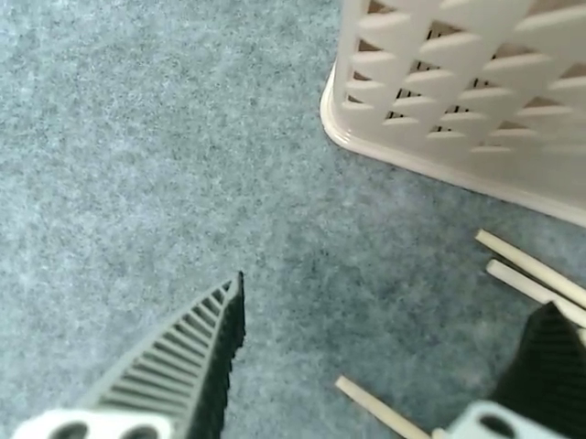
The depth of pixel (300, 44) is 17 centimeters.
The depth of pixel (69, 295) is 16 centimeters.
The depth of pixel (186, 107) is 17 centimeters.
